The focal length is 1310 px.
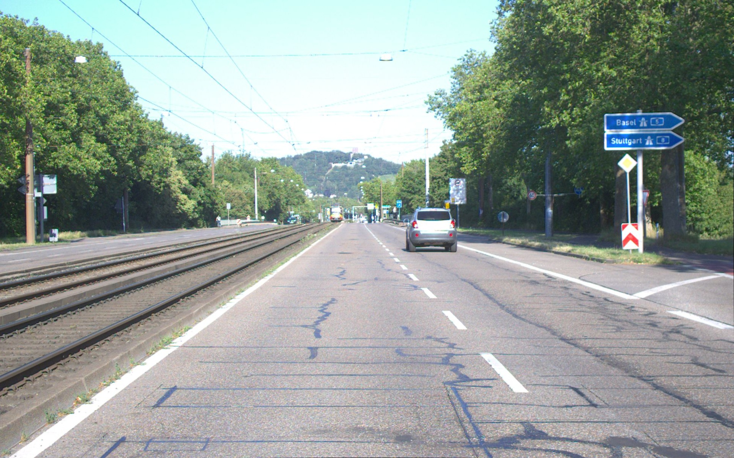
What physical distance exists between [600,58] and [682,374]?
46256 mm

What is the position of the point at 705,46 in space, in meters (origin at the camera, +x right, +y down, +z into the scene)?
(13.31, -6.91, 51.14)

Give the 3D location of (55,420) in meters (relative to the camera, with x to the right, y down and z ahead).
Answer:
(-2.17, 1.37, 9.21)

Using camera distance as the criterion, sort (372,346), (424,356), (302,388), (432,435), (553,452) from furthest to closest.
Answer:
(372,346) > (424,356) > (302,388) > (432,435) > (553,452)

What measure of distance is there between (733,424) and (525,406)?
64.9 inches

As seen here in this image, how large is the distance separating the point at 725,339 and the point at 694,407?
601cm

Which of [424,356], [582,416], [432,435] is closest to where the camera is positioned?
[432,435]

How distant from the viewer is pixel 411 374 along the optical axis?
12.3m

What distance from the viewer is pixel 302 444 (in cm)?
870

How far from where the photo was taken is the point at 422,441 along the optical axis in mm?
8751

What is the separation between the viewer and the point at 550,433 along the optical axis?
9.16 metres

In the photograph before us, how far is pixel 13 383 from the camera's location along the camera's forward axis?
11950 millimetres

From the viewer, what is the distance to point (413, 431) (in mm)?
9130

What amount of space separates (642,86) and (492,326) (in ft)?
121

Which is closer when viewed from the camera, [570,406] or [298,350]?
[570,406]

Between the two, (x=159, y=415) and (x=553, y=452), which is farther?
(x=159, y=415)

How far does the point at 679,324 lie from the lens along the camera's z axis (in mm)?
18045

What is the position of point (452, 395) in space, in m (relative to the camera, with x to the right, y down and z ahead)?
(0.74, 1.44, 11.06)

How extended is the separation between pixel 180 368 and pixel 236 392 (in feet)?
6.00

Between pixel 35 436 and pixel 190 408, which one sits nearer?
pixel 35 436

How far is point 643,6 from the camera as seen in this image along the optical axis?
5414cm

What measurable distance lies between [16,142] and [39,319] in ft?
183

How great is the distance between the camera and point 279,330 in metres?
16.8
